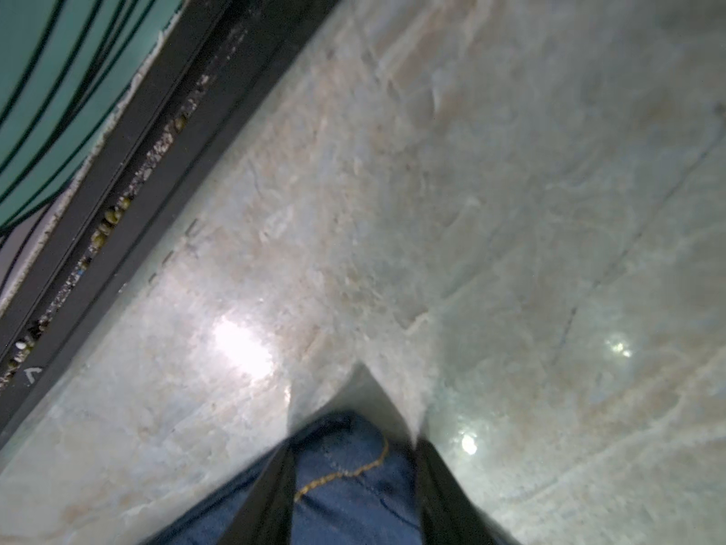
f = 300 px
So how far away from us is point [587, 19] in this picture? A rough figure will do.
6 centimeters

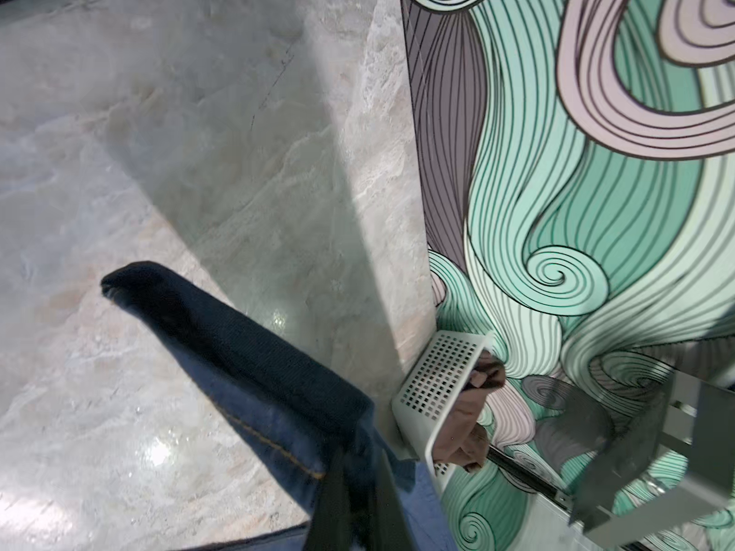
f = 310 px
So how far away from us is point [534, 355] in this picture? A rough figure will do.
60 centimeters

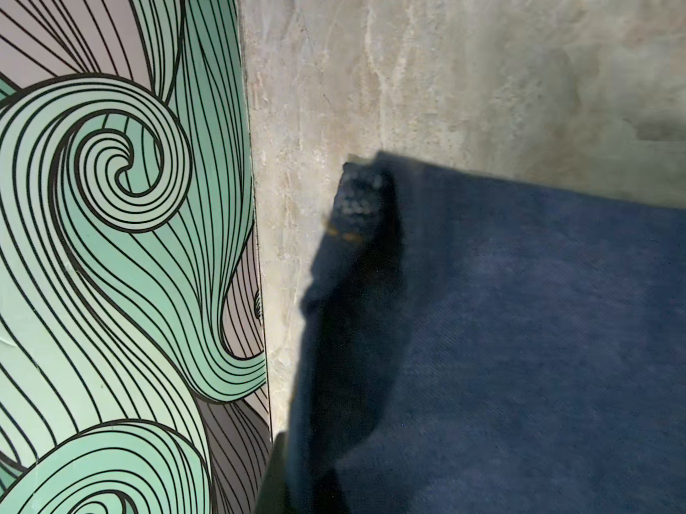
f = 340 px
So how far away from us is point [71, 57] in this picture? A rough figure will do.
21 centimeters

